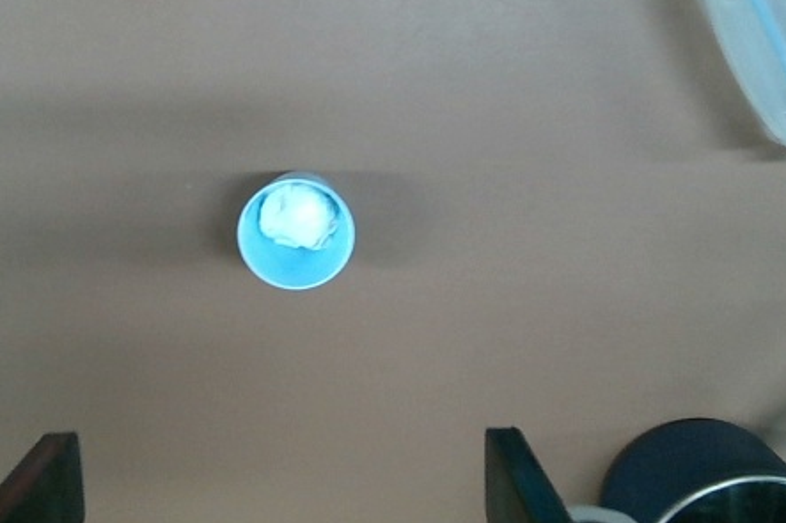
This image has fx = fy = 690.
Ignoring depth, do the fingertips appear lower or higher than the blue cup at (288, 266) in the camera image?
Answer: lower
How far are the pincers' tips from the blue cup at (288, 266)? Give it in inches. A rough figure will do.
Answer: 14
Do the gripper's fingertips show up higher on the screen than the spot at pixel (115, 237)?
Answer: no
